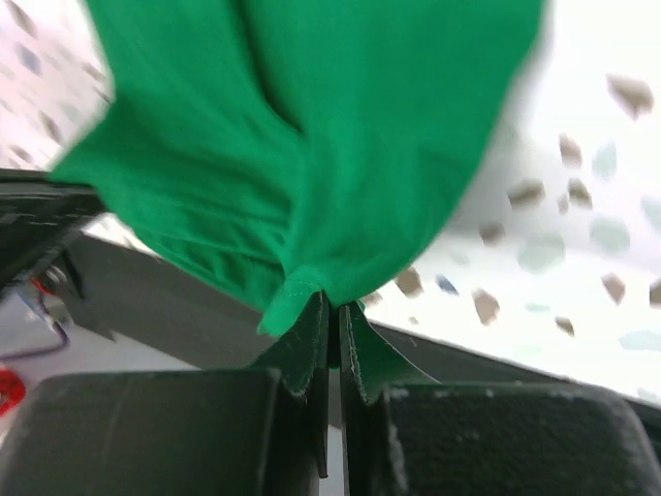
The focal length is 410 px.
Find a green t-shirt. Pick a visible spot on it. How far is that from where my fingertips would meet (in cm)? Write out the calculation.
Where the fingertips would meet: pixel (334, 303), depth: about 14.9 cm
Green t-shirt: pixel (287, 147), depth: about 19.8 cm
Ahead = object depth - fingertip depth = 19.8 - 14.9 = 4.9 cm
Right of the fingertips: about -2.4 cm
Down from the fingertips: about -7.0 cm
Distance = sqrt(ahead^2 + right^2 + down^2) = sqrt(4.9^2 + (-2.4)^2 + (-7.0)^2) = 8.9 cm
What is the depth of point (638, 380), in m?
0.184
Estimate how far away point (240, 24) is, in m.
0.179
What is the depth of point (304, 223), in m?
0.195
